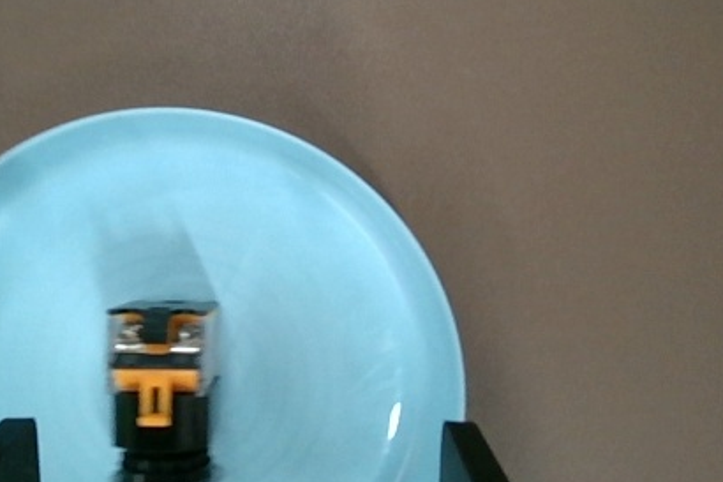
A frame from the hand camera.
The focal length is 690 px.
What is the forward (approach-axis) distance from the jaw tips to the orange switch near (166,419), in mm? 34
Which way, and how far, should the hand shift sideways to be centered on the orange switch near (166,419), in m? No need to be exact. 0.02 left
